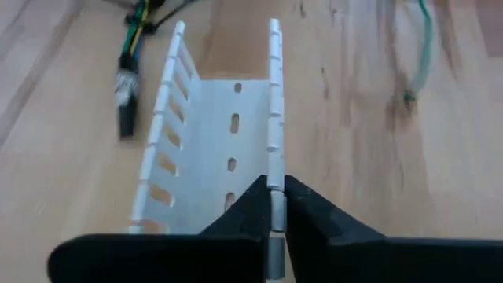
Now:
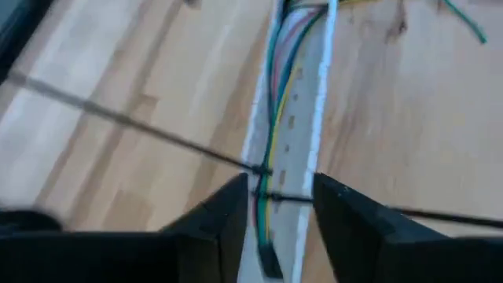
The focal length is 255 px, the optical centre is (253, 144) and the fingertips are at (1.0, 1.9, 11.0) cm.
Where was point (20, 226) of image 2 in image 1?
out of view
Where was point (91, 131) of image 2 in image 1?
out of view
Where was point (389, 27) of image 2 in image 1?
[390, 105]
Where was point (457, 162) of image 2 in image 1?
out of view
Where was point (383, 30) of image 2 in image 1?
[382, 109]
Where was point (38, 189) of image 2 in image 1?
out of view
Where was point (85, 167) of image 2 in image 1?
out of view
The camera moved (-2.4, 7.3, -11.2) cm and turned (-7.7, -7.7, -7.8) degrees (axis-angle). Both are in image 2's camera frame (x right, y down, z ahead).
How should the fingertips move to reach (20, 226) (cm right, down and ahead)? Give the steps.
In image 1: out of view, so can't triangulate
Depth by eye ~ 22.9 cm
Right of the camera ~ -21.2 cm
Down from the camera ~ 7.5 cm
From the fingertips = (right, down, depth) - fingertips = (-21.2, 7.5, 22.9) - (1.0, 1.9, 11.0) = (-22.2, 5.6, 11.9) cm
Between the fingers? no
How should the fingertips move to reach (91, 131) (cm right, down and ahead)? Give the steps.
In image 1: out of view, so can't triangulate
Depth by eye ~ 25.9 cm
Right of the camera ~ -16.7 cm
Down from the camera ~ -1.3 cm
From the fingertips = (right, down, depth) - fingertips = (-16.7, -1.3, 25.9) - (1.0, 1.9, 11.0) = (-17.7, -3.2, 14.9) cm
Between the fingers? no
